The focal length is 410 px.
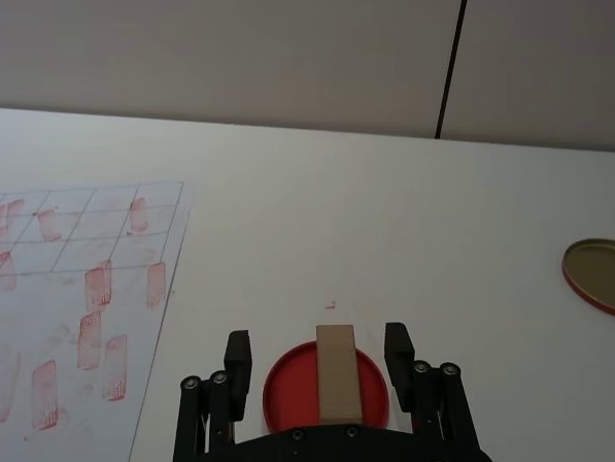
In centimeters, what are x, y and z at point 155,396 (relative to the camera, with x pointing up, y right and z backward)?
(-9.2, -8.5, -22.3)

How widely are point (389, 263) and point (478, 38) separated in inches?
7.77

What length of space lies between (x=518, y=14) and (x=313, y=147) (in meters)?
0.187

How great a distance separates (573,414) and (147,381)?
230 millimetres

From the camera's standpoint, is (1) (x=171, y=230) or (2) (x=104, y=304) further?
(1) (x=171, y=230)

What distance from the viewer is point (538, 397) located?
214 mm

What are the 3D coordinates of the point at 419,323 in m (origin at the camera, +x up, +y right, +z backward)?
(-0.056, 0.069, -0.246)

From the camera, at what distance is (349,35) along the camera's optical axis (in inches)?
13.41

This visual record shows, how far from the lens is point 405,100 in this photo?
36.9 cm

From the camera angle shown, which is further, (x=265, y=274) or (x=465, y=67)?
(x=465, y=67)

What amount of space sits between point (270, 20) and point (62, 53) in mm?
222

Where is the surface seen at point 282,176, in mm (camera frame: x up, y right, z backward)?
(45, -21, -340)

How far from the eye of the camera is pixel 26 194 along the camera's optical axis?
33.9 centimetres

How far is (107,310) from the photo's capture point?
0.853ft

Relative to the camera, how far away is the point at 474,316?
0.248 m

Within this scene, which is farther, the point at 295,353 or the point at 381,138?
the point at 381,138

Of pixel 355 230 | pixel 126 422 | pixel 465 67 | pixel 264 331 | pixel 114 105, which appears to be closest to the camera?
pixel 126 422

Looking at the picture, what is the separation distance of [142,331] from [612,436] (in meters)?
0.263

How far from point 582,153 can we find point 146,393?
0.379m

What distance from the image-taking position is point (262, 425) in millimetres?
208

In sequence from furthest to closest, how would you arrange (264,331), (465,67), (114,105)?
(114,105), (465,67), (264,331)

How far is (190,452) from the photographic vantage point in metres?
0.122

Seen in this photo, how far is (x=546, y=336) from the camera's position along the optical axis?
237mm
